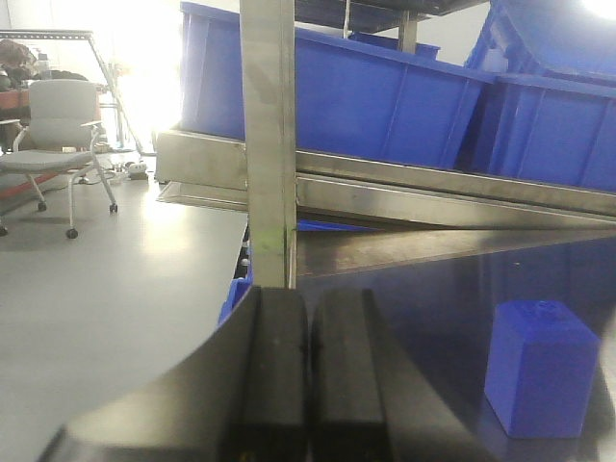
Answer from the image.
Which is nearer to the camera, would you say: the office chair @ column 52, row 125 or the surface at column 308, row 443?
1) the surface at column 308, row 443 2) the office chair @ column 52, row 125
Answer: 1) the surface at column 308, row 443
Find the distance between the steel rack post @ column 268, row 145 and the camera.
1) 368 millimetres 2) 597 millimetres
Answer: 2) 597 millimetres
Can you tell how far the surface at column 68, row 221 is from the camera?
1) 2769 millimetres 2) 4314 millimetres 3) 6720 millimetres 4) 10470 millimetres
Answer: 1) 2769 millimetres
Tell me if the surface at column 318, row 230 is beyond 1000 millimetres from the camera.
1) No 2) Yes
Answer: 1) No
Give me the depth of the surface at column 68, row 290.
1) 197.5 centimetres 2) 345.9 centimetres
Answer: 1) 197.5 centimetres
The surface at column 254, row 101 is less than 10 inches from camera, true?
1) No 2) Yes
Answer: 1) No
